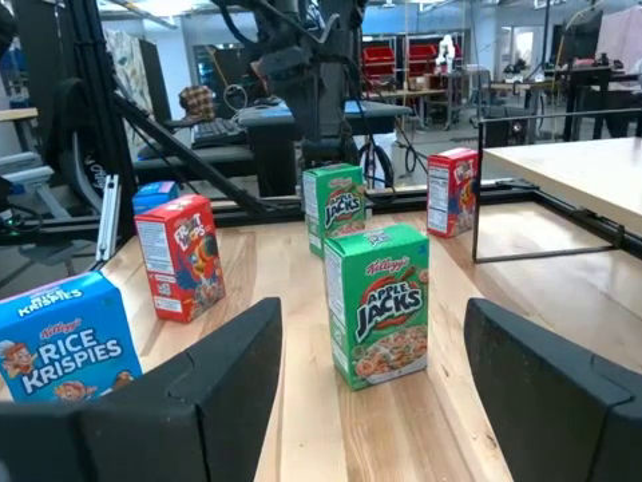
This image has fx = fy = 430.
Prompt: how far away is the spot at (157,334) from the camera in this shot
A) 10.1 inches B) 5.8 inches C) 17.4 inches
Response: C

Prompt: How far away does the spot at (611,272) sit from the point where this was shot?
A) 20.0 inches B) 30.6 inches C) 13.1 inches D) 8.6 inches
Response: A

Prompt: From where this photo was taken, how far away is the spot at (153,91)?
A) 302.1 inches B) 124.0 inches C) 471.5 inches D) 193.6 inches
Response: B

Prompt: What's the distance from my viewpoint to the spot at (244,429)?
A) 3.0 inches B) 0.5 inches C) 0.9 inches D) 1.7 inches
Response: A

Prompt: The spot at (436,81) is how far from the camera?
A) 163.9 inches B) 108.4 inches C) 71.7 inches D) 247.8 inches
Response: A

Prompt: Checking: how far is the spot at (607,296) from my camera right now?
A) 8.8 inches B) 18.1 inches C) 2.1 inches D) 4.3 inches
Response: B

